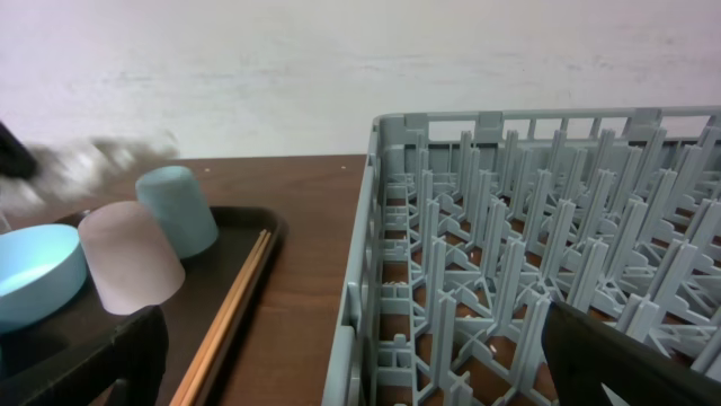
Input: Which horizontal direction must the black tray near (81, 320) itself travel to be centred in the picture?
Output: Right
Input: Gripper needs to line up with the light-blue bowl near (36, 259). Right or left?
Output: Left
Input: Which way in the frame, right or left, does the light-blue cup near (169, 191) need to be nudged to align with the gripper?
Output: Right
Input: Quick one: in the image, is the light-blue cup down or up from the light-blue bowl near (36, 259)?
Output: Up
